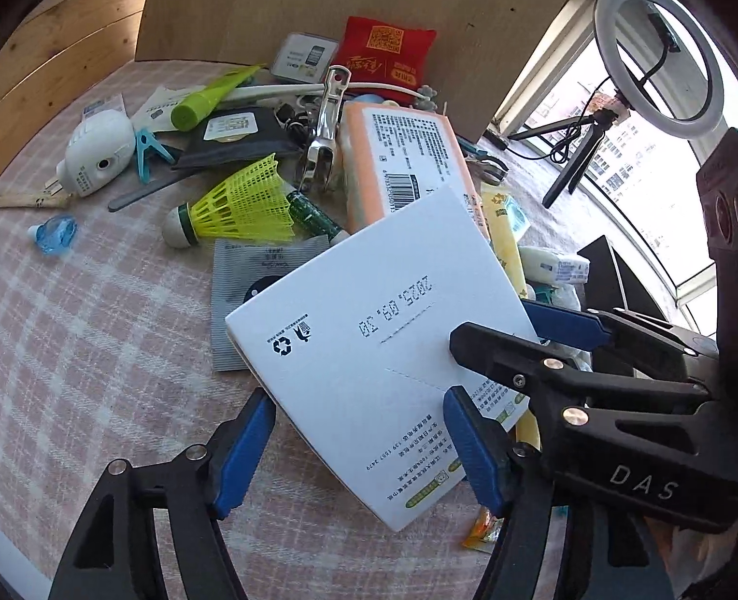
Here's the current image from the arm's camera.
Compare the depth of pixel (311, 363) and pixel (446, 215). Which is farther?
pixel (446, 215)
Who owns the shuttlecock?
Can't tell from the photo
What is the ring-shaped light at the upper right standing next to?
The ring-shaped light is next to a window.
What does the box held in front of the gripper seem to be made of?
Cardboard
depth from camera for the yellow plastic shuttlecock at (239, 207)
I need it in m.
0.152 metres
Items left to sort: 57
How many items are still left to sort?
57 items
